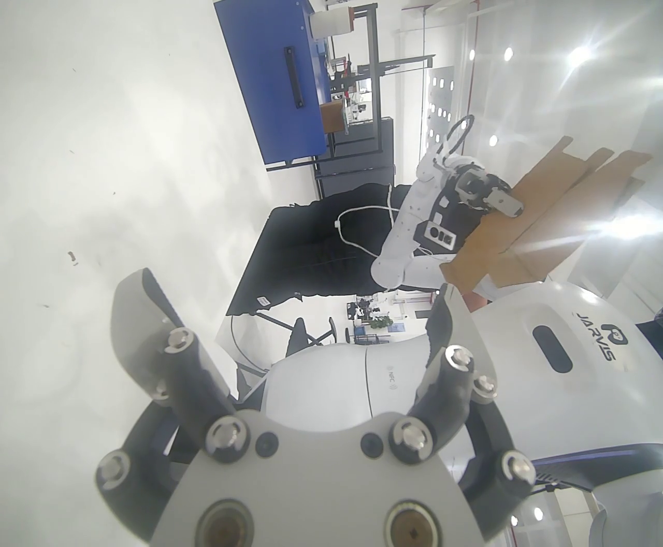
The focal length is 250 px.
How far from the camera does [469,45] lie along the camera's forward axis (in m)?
5.092

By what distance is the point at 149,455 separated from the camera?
67 millimetres

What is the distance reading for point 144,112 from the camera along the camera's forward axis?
274 mm

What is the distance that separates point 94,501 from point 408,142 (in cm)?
713.6

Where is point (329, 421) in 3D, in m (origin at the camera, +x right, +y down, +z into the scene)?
(0.011, 0.228, 0.376)

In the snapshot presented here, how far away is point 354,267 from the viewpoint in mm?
864

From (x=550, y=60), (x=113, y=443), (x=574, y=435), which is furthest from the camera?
(x=550, y=60)

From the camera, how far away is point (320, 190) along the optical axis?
529.9 centimetres

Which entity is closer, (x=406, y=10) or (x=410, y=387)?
(x=410, y=387)

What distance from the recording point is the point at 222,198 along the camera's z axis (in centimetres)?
43.1

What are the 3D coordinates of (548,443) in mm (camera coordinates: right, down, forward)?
(283, 213, 283)

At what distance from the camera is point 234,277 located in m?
0.448

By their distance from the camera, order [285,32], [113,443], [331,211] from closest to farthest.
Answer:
[113,443] → [285,32] → [331,211]

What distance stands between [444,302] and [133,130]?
1.133 ft

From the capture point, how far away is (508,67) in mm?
4430

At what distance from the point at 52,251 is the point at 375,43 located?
1918mm

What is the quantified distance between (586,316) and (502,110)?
6.601 meters

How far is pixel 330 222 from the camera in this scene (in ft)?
2.960

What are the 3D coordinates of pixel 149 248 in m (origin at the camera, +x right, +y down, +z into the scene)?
(-0.193, -0.027, 0.271)

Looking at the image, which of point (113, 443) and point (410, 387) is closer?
point (113, 443)

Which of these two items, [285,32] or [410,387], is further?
[285,32]

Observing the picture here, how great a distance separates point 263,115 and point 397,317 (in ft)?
18.475

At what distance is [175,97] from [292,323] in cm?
252.6
